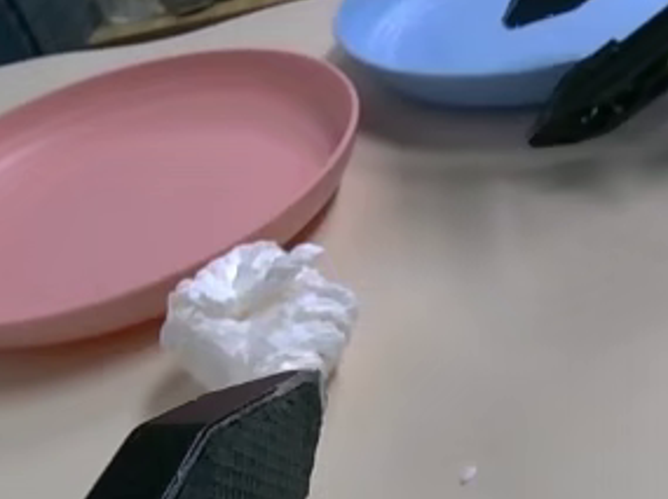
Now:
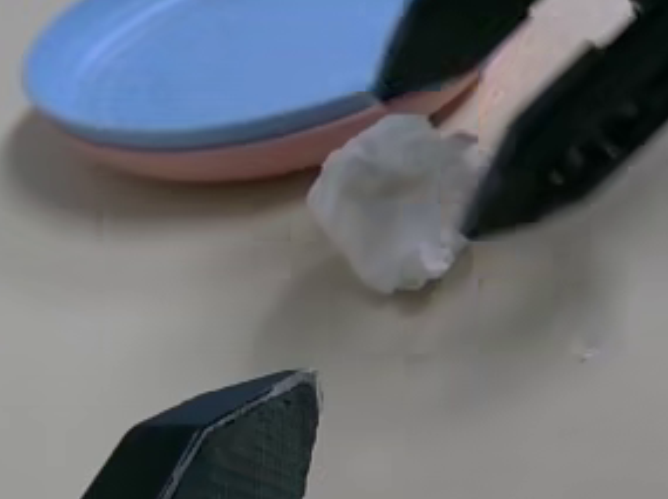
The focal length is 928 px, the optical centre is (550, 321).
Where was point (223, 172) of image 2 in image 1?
[69, 333]
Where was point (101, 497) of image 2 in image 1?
on the gripper
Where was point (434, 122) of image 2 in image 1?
[291, 249]
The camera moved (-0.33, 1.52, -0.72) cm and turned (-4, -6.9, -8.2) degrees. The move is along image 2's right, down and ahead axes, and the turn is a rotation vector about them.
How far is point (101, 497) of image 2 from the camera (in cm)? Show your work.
Match in image 1: it moves with the camera, so can't triangulate
Depth ~ 7.0 cm
